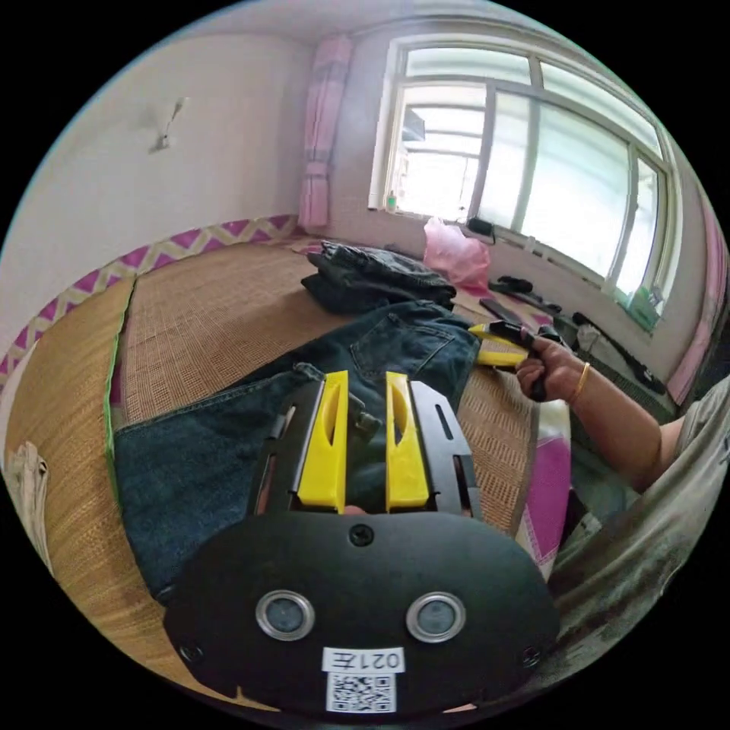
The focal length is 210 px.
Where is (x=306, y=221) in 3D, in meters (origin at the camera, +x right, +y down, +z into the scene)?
(-0.859, -2.120, 2.521)

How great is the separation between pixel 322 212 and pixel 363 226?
68.7cm

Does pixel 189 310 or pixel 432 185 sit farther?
pixel 432 185

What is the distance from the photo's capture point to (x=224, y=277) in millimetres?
1273

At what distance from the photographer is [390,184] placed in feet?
6.585

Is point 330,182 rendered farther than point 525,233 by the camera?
Yes

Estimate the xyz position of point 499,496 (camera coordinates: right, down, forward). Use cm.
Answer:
(32.7, 30.8, 42.0)

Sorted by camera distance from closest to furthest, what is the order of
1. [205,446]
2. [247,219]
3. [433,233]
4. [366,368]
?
1. [205,446]
2. [366,368]
3. [433,233]
4. [247,219]

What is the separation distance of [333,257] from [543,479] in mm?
1117

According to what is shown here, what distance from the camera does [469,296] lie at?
146.9cm

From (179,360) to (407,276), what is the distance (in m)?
1.035

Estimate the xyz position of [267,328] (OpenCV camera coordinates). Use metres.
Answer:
(-0.423, -0.185, 0.836)

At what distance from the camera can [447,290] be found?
3.410 ft

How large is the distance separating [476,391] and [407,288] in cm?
56.4

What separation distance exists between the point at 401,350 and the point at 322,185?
3010 mm

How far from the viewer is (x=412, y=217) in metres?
2.059

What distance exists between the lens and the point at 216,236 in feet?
6.747

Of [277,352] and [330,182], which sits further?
[330,182]

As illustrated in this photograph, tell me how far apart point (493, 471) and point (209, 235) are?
11.410 feet

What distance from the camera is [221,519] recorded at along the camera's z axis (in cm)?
29.6

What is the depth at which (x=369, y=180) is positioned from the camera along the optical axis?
201.1 centimetres

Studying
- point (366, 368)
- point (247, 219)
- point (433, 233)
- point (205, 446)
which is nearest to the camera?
point (205, 446)

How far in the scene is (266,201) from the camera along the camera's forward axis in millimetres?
2264
